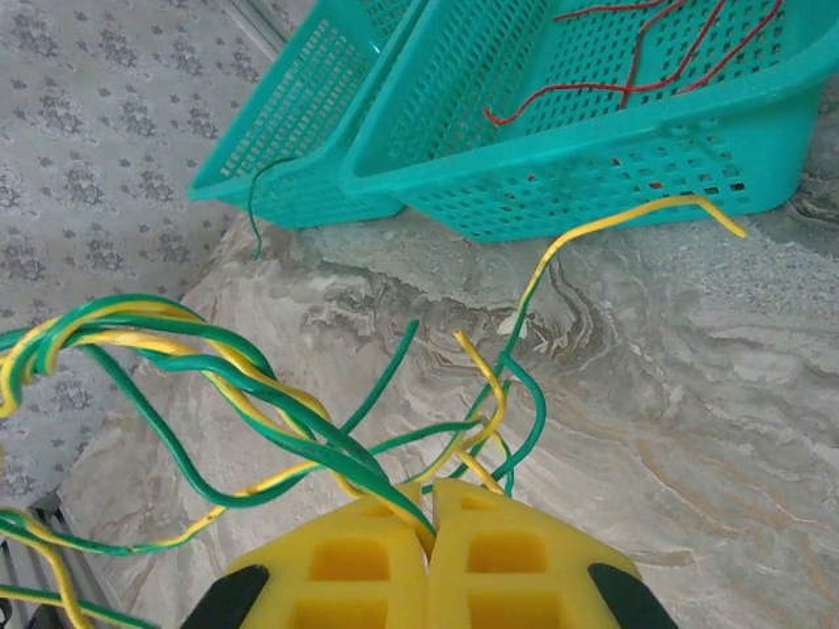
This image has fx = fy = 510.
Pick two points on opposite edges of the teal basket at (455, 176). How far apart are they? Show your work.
Physical size ~ 24.1 cm
Edges: (366, 120), (813, 120)
Size in pixels = 813 - 366 = 447 px
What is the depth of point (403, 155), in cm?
34.6
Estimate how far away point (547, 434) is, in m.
0.263
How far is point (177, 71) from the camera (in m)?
0.701
